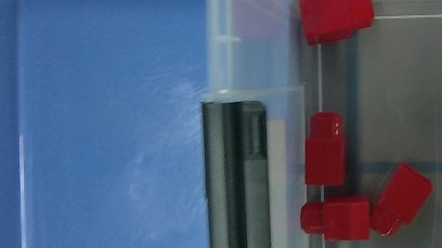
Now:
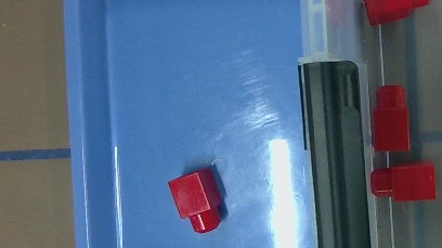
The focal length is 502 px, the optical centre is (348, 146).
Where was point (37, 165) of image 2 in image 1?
out of view
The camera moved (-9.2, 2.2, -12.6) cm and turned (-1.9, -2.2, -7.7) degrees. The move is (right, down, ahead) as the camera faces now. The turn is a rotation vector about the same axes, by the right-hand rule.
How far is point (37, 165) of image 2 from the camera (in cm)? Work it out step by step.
Same point in image 1: out of view, so can't triangulate
Depth by eye ≈ 49.5 cm
